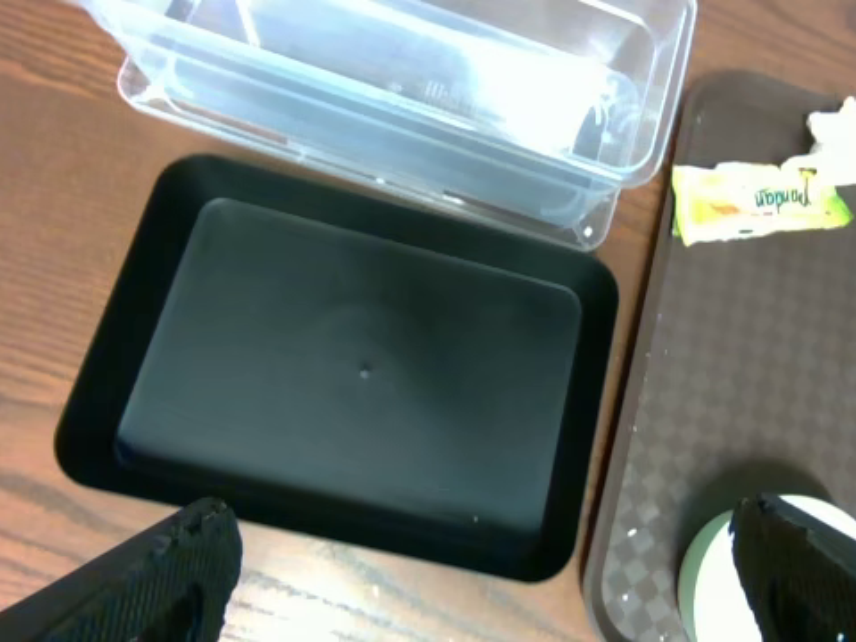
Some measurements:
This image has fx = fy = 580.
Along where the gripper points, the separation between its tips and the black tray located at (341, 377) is 0.223 metres.
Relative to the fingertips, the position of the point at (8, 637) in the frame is lower.
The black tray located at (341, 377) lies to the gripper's left.
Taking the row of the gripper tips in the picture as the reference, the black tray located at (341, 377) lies above it.
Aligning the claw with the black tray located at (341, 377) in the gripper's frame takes 0.084 metres left and 0.108 metres down.
